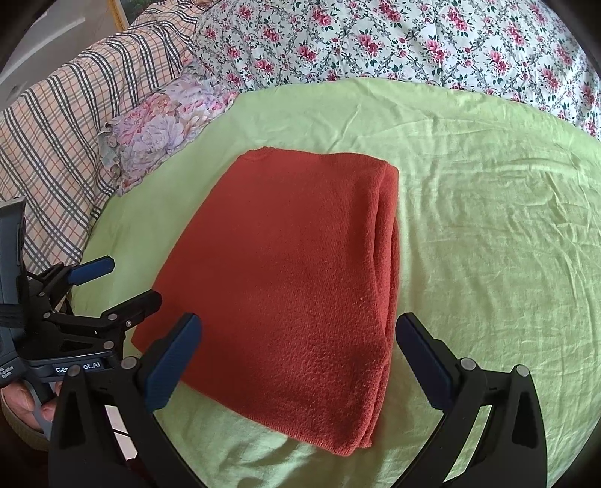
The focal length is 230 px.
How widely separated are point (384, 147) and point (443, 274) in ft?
0.72

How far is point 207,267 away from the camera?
203 mm

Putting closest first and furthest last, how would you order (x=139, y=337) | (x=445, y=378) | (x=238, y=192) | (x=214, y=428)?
(x=445, y=378)
(x=214, y=428)
(x=139, y=337)
(x=238, y=192)

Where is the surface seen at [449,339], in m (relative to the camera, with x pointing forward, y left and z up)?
(0.131, -0.111, -0.067)

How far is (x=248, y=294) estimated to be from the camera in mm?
175

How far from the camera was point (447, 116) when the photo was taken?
0.29m

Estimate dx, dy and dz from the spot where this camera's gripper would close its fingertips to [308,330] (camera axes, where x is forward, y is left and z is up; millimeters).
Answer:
(17, -6, -19)

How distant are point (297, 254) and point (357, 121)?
29.2cm

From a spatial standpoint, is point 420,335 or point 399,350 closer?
point 420,335

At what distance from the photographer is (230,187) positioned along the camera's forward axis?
0.27 m

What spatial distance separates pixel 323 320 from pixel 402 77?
49.6 cm

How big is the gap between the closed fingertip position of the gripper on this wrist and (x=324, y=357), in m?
0.04

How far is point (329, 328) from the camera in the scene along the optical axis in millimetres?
142

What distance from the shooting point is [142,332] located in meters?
0.19

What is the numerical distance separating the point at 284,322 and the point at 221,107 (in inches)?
25.54

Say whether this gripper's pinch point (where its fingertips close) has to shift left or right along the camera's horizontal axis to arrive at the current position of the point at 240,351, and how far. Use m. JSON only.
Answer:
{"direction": "left", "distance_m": 0.043}

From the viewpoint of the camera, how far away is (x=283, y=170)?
0.27 m

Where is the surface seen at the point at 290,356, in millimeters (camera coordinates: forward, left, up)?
(141, 5, -73)

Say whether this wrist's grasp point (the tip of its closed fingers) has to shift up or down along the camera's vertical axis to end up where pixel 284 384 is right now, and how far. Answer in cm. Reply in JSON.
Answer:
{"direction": "down", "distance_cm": 5.3}

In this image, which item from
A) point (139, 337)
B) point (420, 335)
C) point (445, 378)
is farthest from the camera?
point (139, 337)

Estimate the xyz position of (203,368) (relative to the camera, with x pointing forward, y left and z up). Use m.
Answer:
(0.153, 0.074, -0.096)

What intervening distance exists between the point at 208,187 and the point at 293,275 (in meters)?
0.28

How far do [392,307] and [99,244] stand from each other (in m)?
0.55

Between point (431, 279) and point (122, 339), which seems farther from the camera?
point (431, 279)

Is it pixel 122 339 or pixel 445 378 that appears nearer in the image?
pixel 445 378

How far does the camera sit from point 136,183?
0.49 metres

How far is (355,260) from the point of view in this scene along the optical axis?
0.17 meters
